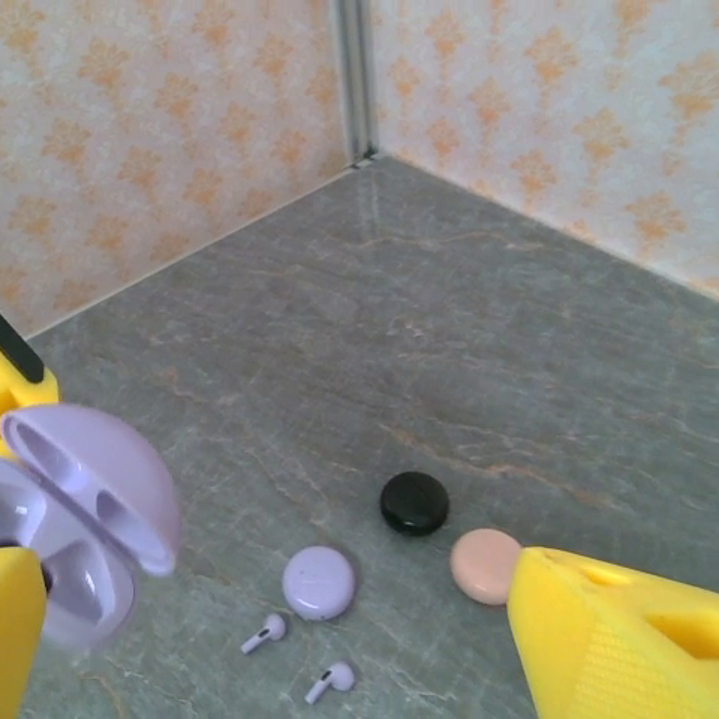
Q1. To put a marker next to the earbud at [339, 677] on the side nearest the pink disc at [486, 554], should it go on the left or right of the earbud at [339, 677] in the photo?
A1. right

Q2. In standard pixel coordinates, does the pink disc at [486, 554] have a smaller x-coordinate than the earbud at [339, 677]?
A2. no

